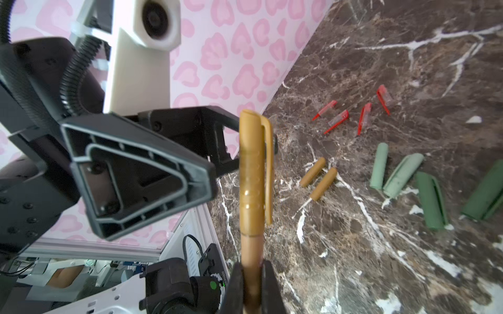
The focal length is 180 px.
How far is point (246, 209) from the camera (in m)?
0.084
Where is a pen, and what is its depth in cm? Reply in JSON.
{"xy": [255, 129], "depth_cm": 8.2}
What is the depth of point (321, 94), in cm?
37.1
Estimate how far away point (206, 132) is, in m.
0.168
